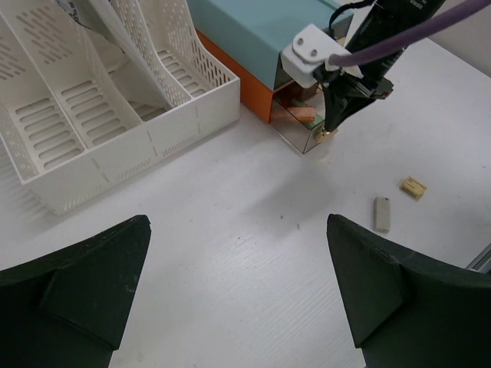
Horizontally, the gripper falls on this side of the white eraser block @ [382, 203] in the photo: left
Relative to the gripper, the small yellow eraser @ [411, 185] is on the right.
